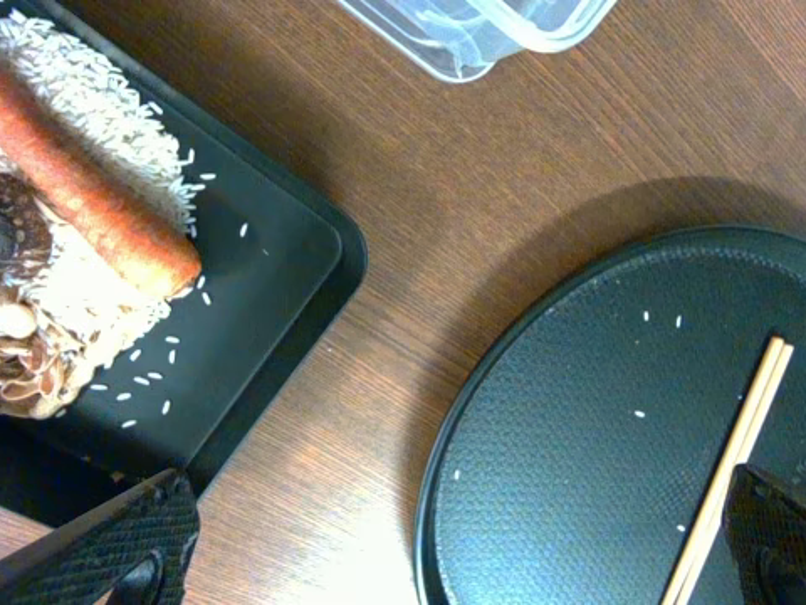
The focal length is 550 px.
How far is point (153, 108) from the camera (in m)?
0.24
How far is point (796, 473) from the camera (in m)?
0.39
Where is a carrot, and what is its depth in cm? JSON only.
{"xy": [151, 254], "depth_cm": 22.8}
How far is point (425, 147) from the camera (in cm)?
28.2
